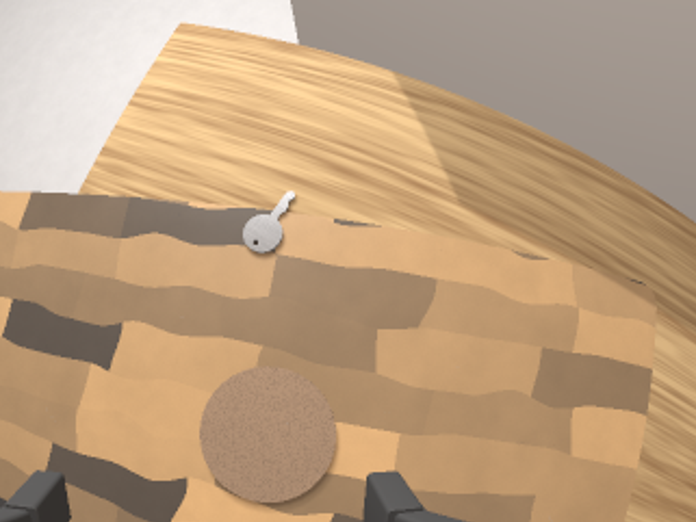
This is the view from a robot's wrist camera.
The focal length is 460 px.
How far is point column 252, row 113 from me, looking through this camera (millimeters)? About 339 millimeters
Measure the coaster at column 267, row 434 to the key at column 267, row 228, straight line. Report lengths in millimeters. About 136 millimeters
Next: depth of point column 586, row 5 minus depth of the key at column 267, row 228. Report lengths in millimeters. About 109 millimeters
Straight-line distance, point column 337, row 63 to point column 508, row 471 (millimeters)? About 321 millimeters
